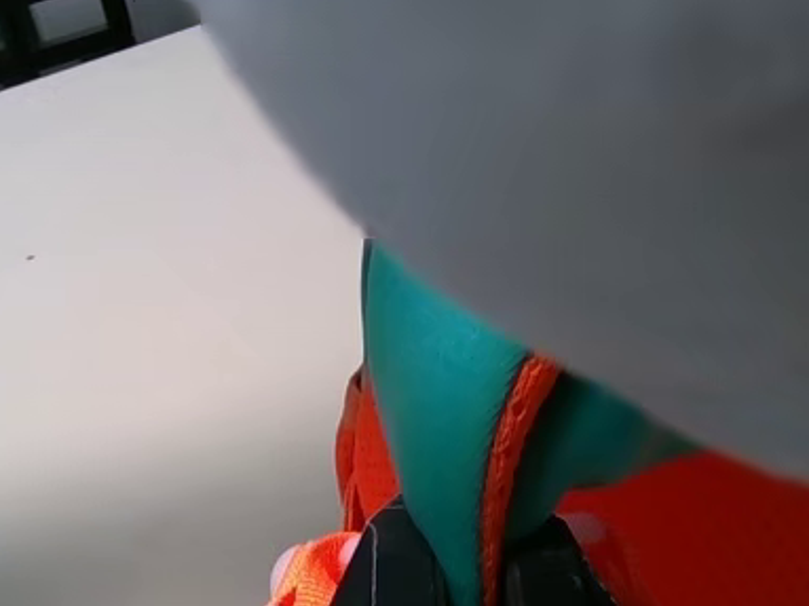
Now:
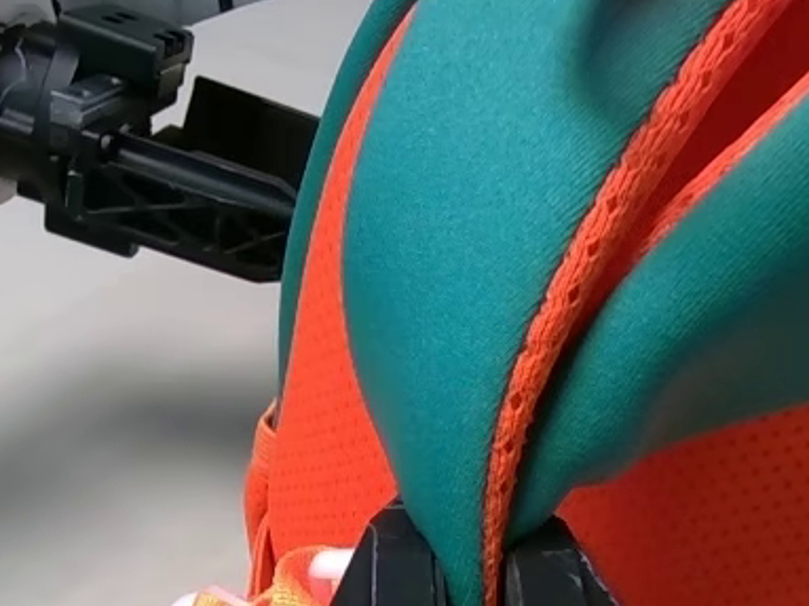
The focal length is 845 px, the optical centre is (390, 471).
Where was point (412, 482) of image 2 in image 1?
on the gripper
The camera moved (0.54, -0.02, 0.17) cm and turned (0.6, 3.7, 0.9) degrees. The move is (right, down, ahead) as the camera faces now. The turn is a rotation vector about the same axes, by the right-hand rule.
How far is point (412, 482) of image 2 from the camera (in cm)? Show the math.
Match in image 1: it moves with the camera, so can't triangulate
Depth by eye ≈ 11.1 cm
